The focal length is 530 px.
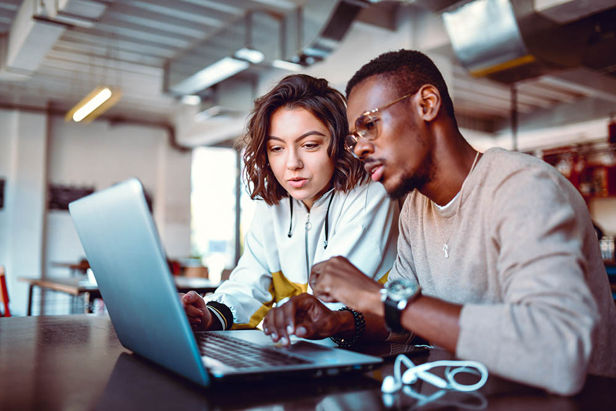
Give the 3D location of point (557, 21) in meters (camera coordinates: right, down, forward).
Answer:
(1.78, -1.32, 3.76)

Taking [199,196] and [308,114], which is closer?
[308,114]

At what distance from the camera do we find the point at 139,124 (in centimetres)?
914

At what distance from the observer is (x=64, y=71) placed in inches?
267

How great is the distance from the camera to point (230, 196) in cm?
1003

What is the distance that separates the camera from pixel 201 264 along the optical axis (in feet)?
27.9

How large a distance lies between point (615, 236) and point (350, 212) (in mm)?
8216

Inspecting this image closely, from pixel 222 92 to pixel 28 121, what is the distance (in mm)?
3536

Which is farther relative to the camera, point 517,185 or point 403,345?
point 403,345

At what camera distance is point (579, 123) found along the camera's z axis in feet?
25.7

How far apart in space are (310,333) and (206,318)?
1.19 feet

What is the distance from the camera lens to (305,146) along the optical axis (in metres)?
1.51

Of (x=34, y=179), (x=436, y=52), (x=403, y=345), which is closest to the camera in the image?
(x=403, y=345)

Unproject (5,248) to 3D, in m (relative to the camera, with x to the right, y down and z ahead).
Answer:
(-4.52, 0.65, 7.88)

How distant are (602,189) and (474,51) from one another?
554 cm

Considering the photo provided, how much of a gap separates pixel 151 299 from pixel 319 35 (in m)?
3.60

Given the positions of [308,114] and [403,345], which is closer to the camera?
[403,345]

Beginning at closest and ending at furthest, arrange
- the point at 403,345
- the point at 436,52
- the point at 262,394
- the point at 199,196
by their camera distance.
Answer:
the point at 262,394 → the point at 403,345 → the point at 436,52 → the point at 199,196

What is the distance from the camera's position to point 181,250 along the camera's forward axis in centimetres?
938

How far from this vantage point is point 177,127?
9.27 metres

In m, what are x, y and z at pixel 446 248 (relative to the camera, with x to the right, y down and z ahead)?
(0.30, 0.09, 1.15)

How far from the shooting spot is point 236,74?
6.57 meters

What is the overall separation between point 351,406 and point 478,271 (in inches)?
19.9
